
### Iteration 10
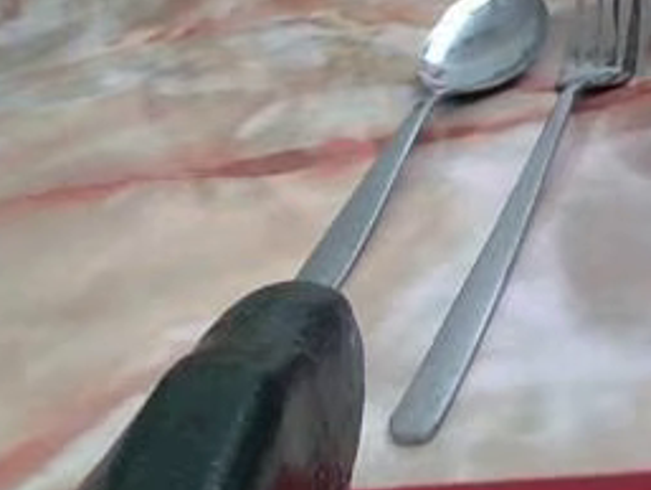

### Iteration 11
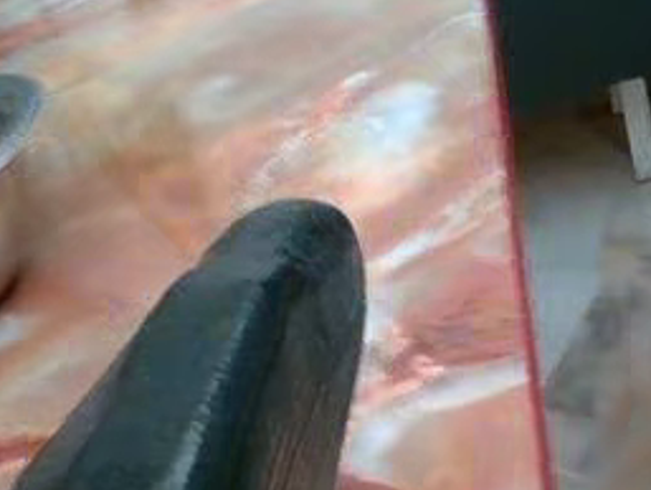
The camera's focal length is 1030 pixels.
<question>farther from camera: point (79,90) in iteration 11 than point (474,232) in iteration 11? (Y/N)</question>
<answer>Y</answer>
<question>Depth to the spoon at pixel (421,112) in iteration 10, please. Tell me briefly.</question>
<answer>That's 30.0 cm.</answer>
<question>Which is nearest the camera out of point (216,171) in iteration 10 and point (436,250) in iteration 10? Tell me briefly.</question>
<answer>Point (436,250) in iteration 10 is in front.</answer>
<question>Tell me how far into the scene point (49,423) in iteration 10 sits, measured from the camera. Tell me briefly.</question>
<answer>Depth: 22.2 cm.</answer>
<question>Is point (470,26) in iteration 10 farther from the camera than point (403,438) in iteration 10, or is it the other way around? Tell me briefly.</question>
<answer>Point (470,26) in iteration 10, I'd say.</answer>
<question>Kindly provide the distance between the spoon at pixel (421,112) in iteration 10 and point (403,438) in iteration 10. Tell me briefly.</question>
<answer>Somewhere around 13.9 cm.</answer>
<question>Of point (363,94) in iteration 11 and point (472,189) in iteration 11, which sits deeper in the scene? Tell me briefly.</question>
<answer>Point (363,94) in iteration 11 is the more distant one.</answer>
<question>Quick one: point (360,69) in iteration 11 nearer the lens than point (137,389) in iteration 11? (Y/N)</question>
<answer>N</answer>
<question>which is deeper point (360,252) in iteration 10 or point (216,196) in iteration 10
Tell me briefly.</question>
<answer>Point (216,196) in iteration 10 sits farther back.</answer>
